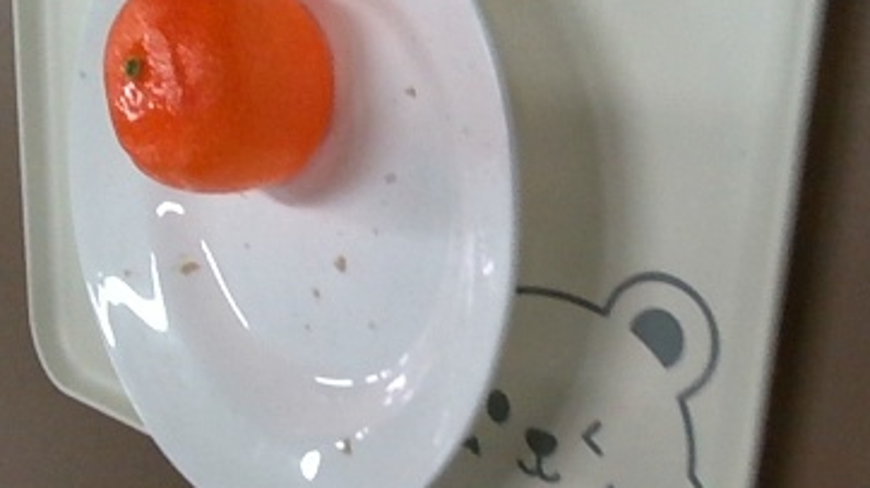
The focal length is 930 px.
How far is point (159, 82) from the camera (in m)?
0.276
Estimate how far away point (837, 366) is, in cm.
22.8
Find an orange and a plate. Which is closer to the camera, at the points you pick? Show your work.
Orange: at (217, 61), depth ≈ 27.1 cm
Plate: at (304, 330), depth ≈ 34.5 cm
Compare the depths: 27.1 < 34.5
Answer: orange
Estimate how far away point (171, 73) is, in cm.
27.4
